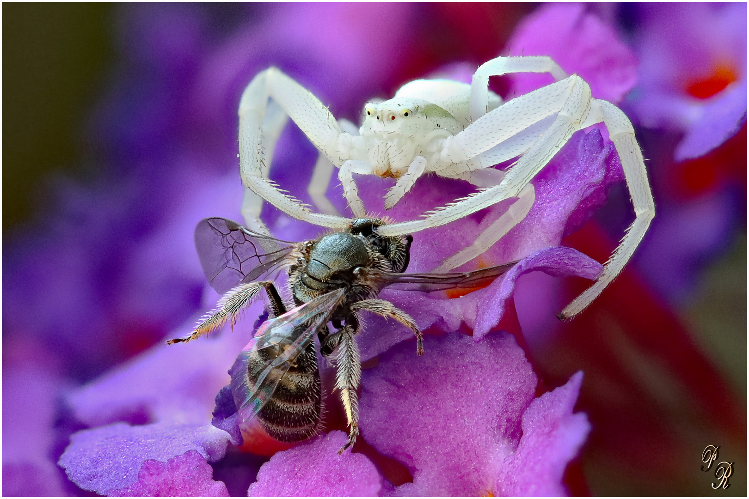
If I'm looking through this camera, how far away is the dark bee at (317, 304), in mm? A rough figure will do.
About 34 mm

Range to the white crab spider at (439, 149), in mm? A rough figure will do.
About 43 mm

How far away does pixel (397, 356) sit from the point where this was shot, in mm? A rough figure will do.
About 35 mm

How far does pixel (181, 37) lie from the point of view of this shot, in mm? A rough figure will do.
About 48 mm

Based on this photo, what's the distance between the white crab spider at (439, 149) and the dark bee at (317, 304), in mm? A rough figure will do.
About 13 mm

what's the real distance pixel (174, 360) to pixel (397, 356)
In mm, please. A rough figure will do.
About 12 mm

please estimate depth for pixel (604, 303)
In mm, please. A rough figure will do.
About 37 mm

